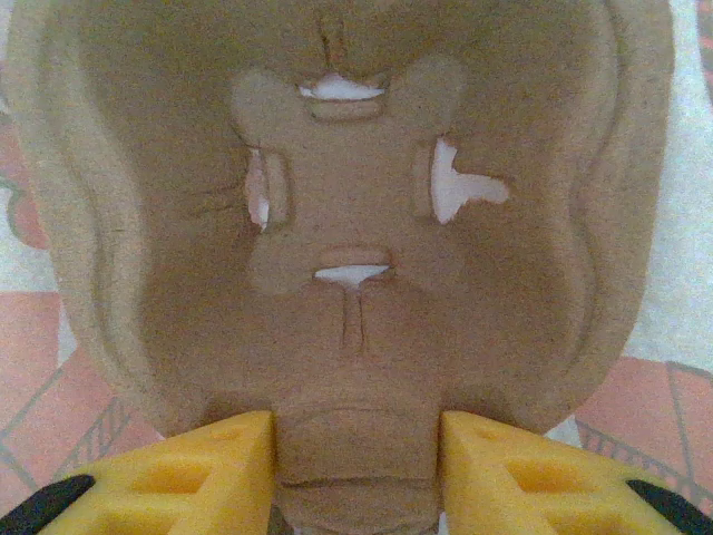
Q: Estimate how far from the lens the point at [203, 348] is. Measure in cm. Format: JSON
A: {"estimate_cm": 9.5}
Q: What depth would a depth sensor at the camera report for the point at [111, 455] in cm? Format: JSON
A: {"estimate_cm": 13.4}
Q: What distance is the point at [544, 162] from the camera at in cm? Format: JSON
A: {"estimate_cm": 8.1}
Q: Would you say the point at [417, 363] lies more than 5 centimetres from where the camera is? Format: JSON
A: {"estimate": true}
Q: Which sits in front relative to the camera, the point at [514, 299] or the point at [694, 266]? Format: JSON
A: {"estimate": "point at [514, 299]"}
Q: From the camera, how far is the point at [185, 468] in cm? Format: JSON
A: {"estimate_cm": 7.1}
